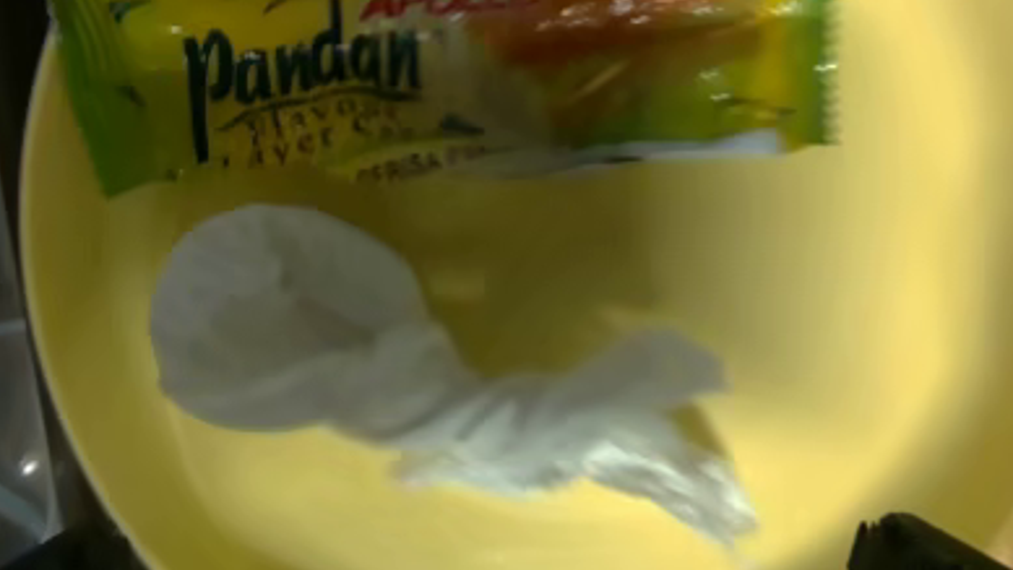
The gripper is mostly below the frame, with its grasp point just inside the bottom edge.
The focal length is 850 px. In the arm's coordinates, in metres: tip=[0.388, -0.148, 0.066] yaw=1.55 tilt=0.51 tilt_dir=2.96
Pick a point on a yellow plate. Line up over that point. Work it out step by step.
Yellow plate: pixel (886, 266)
Spot straight below the gripper: (456, 471)
Error right in the image ≈ 0.087 m
Error up in the image ≈ 0.038 m
Image right, in the arm's axes = (cos(yaw), sin(yaw)) = (cos(1.55), sin(1.55)) = (0.021, 1.000)
Image up, in the arm's axes = (-sin(yaw), cos(yaw)) = (-1.000, 0.021)
Move = error right * image right + error up * image up = 0.087 * (0.021, 1.000) + 0.038 * (-1.000, 0.021) = (-0.036, 0.088) m
New position = tip + move = (0.388, -0.148) + (-0.036, 0.088) = (0.352, -0.060) m
Length of the move = sqrt((-0.036)^2 + 0.088^2) = 0.095 m
Lined up before moving (within 0.02 m)? 0.095 >= 0.02, so no
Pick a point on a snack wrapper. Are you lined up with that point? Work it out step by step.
Snack wrapper: pixel (550, 37)
Spot straight below the gripper: (456, 471)
Error right in the image ≈ 0.017 m
Error up in the image ≈ 0.078 m
Image right, in the arm's axes = (cos(yaw), sin(yaw)) = (cos(1.55), sin(1.55)) = (0.021, 1.000)
Image up, in the arm's axes = (-sin(yaw), cos(yaw)) = (-1.000, 0.021)
Move = error right * image right + error up * image up = 0.017 * (0.021, 1.000) + 0.078 * (-1.000, 0.021) = (-0.078, 0.019) m
New position = tip + move = (0.388, -0.148) + (-0.078, 0.019) = (0.310, -0.129) m
Length of the move = sqrt((-0.078)^2 + 0.019^2) = 0.080 m
Lined up (within 0.02 m)? 0.080 >= 0.02, so no
